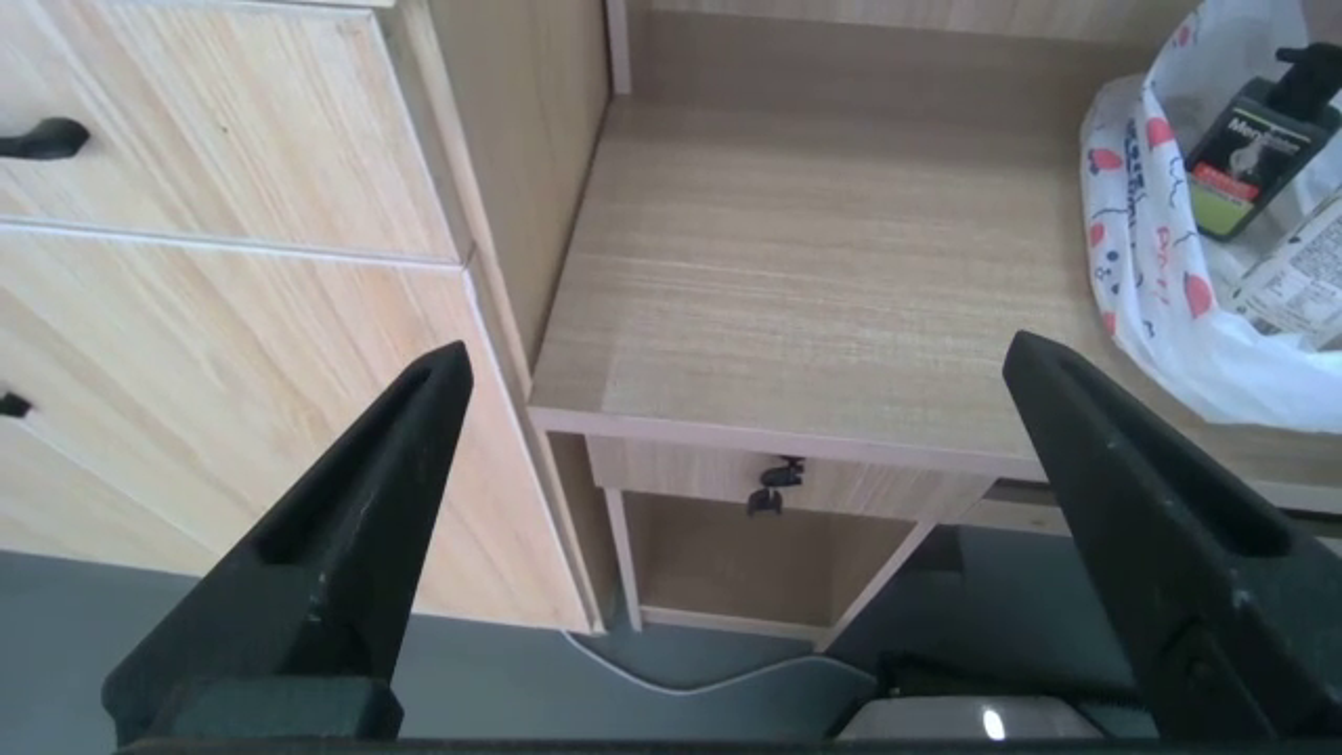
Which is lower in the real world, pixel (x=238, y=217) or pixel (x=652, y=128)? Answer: pixel (x=652, y=128)
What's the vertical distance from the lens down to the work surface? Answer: 36.1cm
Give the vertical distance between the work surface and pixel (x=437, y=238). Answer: 12.5cm
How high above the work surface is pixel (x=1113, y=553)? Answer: 26.7cm
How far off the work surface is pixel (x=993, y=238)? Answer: 0.0cm
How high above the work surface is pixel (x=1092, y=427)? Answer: 27.2cm
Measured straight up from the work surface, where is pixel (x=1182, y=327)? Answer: 5.1cm
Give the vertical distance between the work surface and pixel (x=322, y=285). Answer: 8.1cm
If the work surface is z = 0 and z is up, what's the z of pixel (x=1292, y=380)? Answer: 6.3cm
